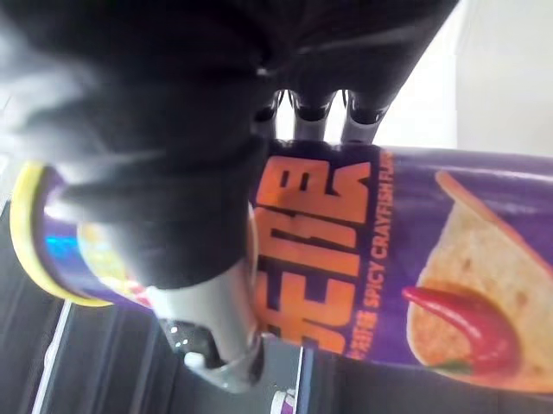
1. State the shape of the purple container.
The purple container is a cylinder.
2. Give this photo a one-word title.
Grasp
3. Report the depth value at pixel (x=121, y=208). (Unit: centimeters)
5.0
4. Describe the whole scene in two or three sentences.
A black robotic hand with grey fingertips is in front of a purple snack canister lying on its side in the view. The canister has orange lettering, a yellow rim at one end, and a picture of a chip with a red chili pepper. Dark, ridged surfaces and a bright white area are visible behind it.
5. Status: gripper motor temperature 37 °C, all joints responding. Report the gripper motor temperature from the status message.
The gripper motor temperature is 37 °C.
